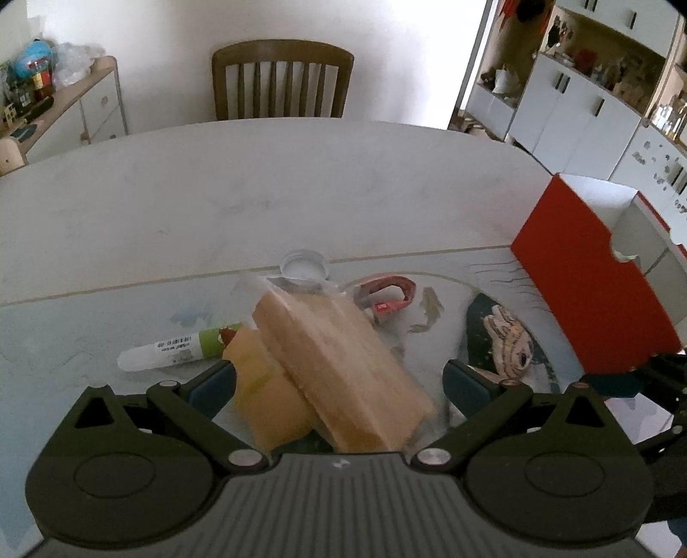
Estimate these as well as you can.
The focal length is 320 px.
Operator: From the camera's point of view, is the spot at pixel x=476, y=87 or the spot at pixel x=582, y=153 farther away? Format: JSON
Robot: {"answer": "spot at pixel x=476, y=87"}
Operator: Estimate the extra distance from the camera to the spot at pixel x=502, y=98 compared with the spot at pixel x=340, y=147. In cm, please. Format: JSON
Robot: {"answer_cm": 159.8}
Operator: How distant is the spot at pixel x=582, y=153 from the spot at pixel x=340, y=147? In cm, please. Format: JSON
Robot: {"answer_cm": 193.9}
Operator: What distance is the spot at pixel x=218, y=217 from the camera at? In cm, please. Format: JSON
Robot: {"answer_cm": 28.6}
Operator: closer one? the spot at pixel x=563, y=330 / the spot at pixel x=612, y=313
Format: JSON
Robot: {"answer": "spot at pixel x=612, y=313"}
